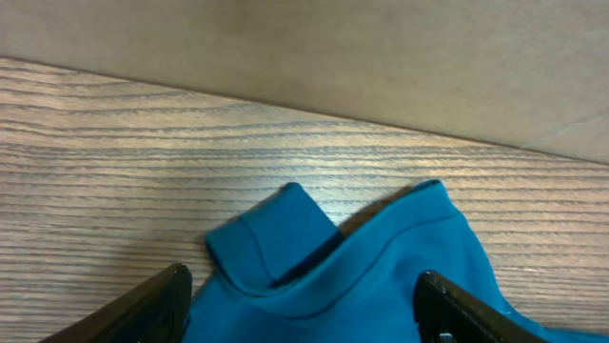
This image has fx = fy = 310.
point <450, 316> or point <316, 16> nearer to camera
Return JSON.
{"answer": "point <450, 316>"}
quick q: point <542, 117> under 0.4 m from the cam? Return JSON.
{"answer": true}
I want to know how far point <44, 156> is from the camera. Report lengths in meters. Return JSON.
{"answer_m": 0.151}
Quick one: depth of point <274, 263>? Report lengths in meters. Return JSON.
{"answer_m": 0.160}
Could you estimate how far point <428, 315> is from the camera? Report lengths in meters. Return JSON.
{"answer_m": 0.086}
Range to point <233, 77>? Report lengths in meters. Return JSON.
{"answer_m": 0.164}
